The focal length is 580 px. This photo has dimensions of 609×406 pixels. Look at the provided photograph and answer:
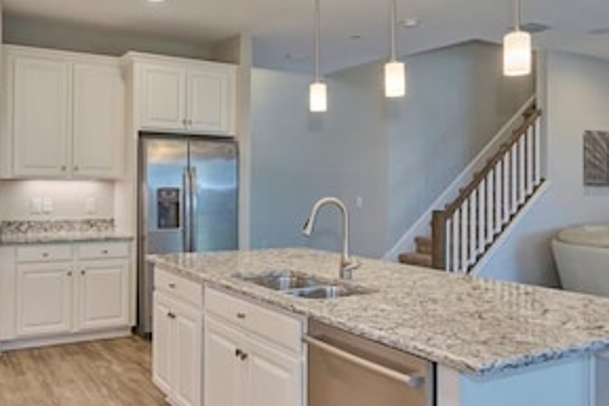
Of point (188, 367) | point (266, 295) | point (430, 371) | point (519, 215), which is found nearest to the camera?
point (430, 371)

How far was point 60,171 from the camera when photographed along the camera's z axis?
4868 millimetres

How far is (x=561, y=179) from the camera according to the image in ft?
21.8

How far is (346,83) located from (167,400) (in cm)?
518

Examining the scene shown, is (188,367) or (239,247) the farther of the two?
(239,247)

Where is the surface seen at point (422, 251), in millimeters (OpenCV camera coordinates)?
(1362, 559, 7168)

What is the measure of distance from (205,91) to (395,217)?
3256 mm

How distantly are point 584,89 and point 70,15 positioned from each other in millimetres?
5581

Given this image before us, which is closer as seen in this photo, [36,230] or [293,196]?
[36,230]

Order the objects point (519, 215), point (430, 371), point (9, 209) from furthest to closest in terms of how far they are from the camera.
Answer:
point (519, 215) → point (9, 209) → point (430, 371)

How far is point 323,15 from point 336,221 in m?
3.41

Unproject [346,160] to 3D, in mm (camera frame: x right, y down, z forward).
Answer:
(512, -572, 7715)

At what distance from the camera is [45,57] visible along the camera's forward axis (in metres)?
4.73

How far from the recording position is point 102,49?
17.5ft

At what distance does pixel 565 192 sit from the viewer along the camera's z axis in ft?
22.0

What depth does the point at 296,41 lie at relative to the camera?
587 cm

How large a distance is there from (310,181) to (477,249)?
2.32 metres

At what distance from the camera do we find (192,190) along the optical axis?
518 cm

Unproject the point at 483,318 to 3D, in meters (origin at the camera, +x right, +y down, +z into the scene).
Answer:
(0.61, 0.40, 2.12)

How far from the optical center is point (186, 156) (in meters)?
5.18

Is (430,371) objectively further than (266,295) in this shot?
No

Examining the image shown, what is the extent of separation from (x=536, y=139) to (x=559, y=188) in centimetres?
58

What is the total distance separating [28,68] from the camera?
4637 millimetres
